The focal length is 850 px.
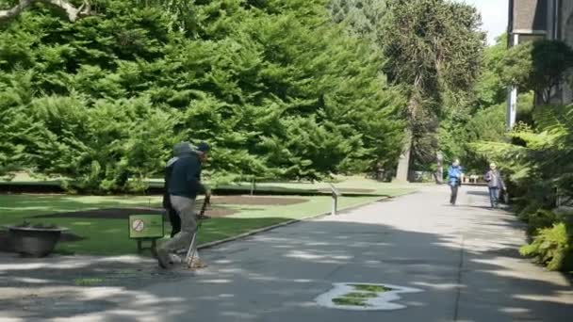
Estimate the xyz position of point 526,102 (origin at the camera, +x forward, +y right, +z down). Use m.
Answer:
(46.00, 13.05, -3.21)

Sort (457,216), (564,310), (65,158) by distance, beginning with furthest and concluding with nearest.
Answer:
1. (65,158)
2. (457,216)
3. (564,310)

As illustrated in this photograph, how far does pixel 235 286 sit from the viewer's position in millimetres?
10789

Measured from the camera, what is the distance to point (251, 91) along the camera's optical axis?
41750 millimetres

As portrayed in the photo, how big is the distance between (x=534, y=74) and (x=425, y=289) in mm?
23095

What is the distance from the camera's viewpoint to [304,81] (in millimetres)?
42094

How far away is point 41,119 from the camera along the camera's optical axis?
38.7 meters

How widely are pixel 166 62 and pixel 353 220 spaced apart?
742 inches

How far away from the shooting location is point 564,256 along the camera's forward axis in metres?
12.5

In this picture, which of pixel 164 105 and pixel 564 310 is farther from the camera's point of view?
pixel 164 105

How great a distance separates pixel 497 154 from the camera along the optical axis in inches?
626

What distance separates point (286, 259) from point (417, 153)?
2338 inches

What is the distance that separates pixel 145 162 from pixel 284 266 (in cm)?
2669

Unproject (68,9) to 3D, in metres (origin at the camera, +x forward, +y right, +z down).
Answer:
(16.89, -4.36, -3.02)

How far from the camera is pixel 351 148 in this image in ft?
141

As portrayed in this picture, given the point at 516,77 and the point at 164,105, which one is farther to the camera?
the point at 164,105

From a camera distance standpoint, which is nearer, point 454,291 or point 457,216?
point 454,291

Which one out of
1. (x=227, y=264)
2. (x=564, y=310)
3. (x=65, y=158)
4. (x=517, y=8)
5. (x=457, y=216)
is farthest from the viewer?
(x=517, y=8)

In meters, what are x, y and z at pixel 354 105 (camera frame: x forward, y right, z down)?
(43.94, 3.55, -2.87)

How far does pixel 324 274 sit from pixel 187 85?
29030mm

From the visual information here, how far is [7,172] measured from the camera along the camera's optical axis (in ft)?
121

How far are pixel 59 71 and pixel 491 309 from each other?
3360cm

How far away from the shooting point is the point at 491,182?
32.9 m
